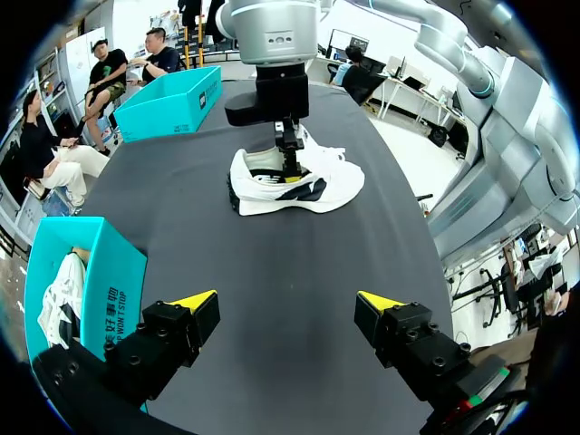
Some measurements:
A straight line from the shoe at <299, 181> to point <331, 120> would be 452 mm long.
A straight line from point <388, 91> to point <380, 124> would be 1027 mm long.
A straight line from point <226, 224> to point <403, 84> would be 3326 mm long.
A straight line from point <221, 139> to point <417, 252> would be 589 mm long.
